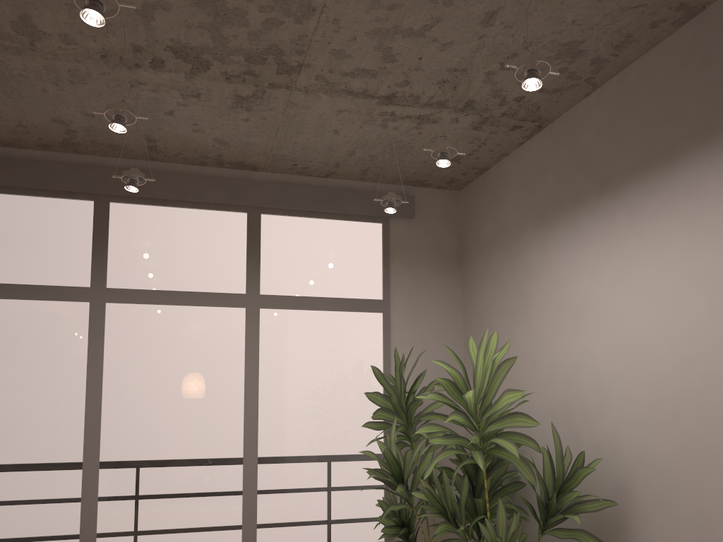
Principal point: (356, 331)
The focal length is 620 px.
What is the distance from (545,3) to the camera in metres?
2.61

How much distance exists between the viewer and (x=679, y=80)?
2778mm

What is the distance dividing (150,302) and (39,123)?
4.13 feet

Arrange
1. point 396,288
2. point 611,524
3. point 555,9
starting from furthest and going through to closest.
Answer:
point 396,288
point 611,524
point 555,9

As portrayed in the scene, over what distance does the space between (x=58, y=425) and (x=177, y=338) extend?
921 mm

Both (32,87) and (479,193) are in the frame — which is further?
(479,193)

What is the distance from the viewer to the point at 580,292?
3432mm

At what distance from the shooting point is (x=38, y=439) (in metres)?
3.95

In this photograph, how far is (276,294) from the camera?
4.47 m

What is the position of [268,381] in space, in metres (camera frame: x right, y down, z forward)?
(-0.62, 0.35, 4.39)

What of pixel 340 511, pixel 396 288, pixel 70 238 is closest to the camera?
pixel 70 238

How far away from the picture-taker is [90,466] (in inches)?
158

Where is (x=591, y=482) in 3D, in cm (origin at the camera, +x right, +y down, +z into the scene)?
(124, 80, 330)

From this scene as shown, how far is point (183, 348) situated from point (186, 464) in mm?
784

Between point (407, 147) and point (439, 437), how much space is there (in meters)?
2.07

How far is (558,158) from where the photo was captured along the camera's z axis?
3667 millimetres

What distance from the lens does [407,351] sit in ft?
15.4

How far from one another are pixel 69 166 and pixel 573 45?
3.17 m

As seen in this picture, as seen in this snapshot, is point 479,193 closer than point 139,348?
No

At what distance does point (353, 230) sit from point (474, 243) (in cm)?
92

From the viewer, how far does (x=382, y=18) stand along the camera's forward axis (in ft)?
8.89

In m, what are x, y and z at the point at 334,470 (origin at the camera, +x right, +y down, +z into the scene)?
(-0.16, 0.99, 4.45)

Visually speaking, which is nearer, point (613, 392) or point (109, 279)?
point (613, 392)
